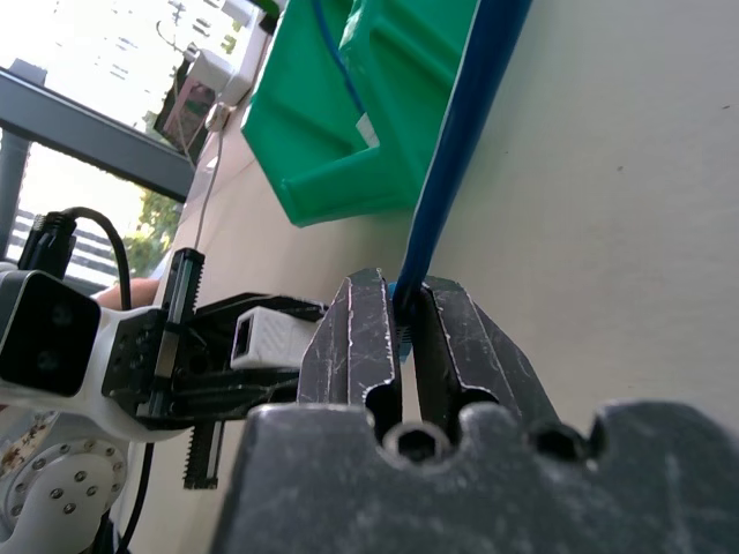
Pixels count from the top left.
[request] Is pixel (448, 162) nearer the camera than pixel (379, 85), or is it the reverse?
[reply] Pixel (448, 162)
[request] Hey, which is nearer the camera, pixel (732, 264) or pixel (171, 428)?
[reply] Pixel (732, 264)
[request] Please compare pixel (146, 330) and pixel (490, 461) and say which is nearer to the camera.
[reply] Pixel (490, 461)
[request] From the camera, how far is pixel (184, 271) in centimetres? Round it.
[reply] 20 cm
